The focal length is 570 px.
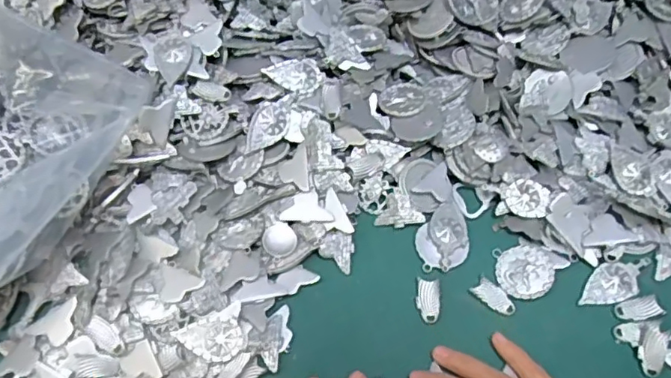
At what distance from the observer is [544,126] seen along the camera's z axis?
0.442 m

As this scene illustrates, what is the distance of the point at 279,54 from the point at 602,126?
0.818 feet

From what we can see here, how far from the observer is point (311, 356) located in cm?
36.6

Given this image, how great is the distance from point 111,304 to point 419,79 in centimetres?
28.5

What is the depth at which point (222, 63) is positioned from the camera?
0.426m

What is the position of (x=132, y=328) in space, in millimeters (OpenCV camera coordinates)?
(-130, 90, 366)

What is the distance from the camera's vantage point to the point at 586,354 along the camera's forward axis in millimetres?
367

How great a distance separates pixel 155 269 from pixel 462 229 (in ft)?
0.696

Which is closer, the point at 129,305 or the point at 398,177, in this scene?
the point at 129,305

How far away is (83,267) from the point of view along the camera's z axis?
1.266 ft

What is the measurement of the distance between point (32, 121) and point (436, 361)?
0.995 feet

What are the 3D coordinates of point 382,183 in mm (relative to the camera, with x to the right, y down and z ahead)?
(34, -4, 418)

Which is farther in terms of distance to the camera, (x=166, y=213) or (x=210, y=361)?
(x=166, y=213)

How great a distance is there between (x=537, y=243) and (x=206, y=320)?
0.231m

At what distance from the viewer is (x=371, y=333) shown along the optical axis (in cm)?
37.2

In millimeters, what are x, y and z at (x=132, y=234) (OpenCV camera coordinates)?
(-137, 30, 383)

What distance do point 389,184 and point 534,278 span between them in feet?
0.388

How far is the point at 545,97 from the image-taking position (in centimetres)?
43.8

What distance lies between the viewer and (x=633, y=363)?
1.192ft

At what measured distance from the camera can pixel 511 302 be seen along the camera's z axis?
1.245 feet

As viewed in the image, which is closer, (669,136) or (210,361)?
(210,361)
